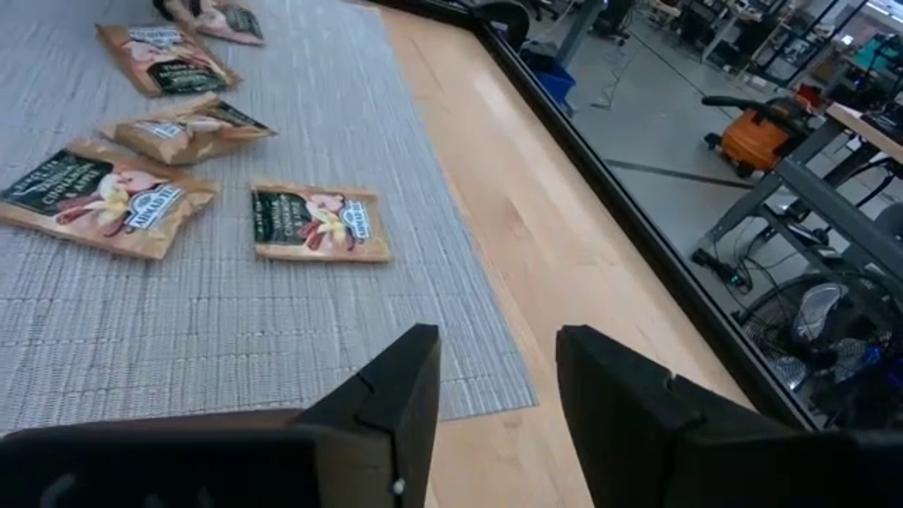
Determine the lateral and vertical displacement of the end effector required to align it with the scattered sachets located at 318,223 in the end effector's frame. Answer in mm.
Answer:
left: 91 millimeters / down: 20 millimeters
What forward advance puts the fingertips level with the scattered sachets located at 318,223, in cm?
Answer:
15.9 centimeters
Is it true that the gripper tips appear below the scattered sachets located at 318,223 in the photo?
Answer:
yes
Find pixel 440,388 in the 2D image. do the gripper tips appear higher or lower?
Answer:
higher
